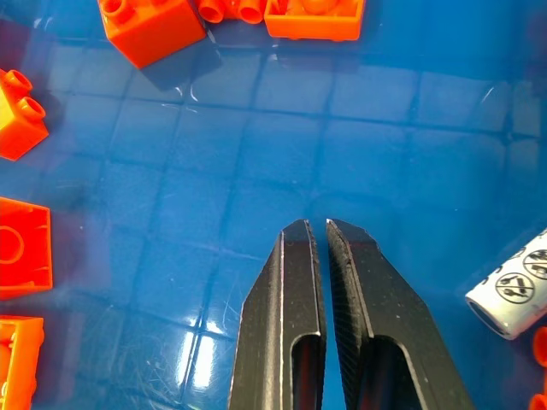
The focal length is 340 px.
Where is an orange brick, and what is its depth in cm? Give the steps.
Location: (147, 30)
Endpoints: (106, 34), (205, 34)
Span in pixels = 205 - 106 = 99 px
True span ~ 4.2 cm
Depth = focal length * true span / span in pixels = 340 * 4.2 / 99 = 14.4 cm
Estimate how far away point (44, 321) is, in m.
0.137
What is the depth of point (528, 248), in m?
0.100
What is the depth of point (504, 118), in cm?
11.2
